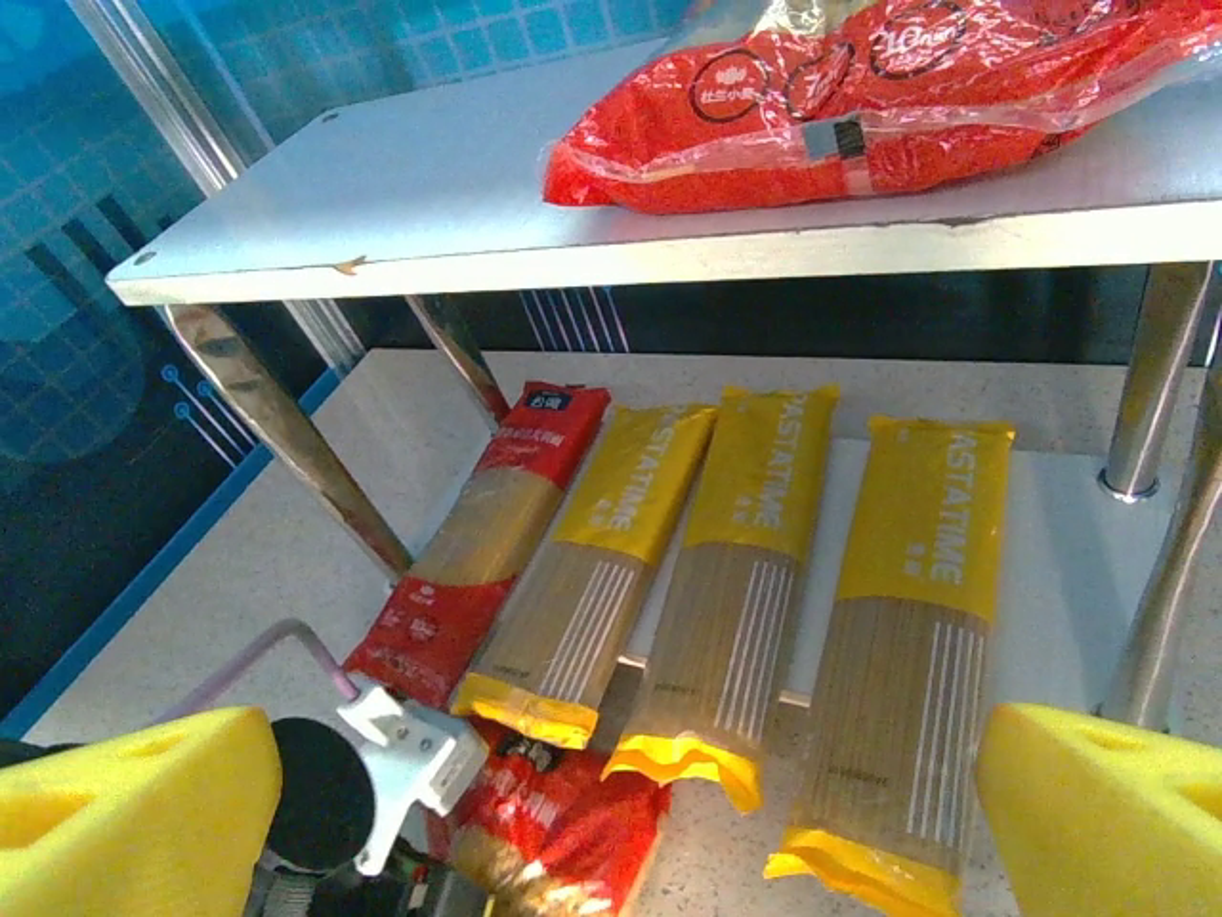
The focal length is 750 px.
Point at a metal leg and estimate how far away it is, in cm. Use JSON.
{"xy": [205, 333], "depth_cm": 40.7}
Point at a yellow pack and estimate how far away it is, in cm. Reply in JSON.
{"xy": [707, 696], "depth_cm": 39.4}
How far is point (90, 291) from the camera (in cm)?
73.9
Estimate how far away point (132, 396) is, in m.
0.782
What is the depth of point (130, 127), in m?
0.752
